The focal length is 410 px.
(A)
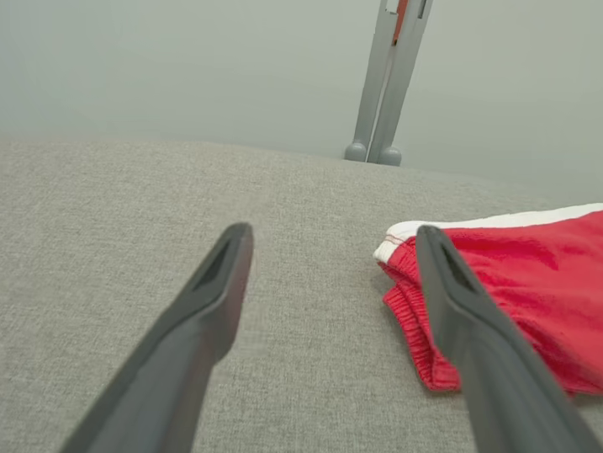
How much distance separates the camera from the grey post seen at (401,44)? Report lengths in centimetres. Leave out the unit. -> 64.3
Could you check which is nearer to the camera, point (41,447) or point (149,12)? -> point (41,447)
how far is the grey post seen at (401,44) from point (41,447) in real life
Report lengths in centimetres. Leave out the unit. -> 66.4
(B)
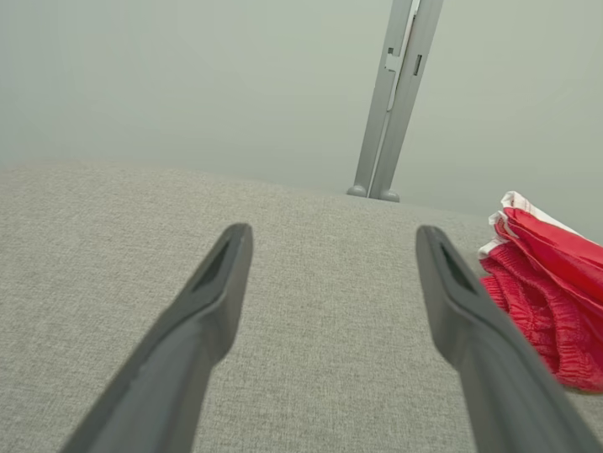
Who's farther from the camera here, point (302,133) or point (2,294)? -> point (302,133)
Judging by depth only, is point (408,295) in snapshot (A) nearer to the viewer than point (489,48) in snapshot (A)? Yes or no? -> Yes.
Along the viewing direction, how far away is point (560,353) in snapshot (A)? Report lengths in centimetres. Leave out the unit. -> 20.0
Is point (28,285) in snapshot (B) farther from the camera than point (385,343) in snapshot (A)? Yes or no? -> Yes.
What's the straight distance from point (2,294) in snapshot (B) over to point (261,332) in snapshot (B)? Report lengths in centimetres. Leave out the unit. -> 17.2
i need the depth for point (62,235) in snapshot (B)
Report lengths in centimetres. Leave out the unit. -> 33.4
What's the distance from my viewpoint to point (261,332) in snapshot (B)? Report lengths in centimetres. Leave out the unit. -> 26.8
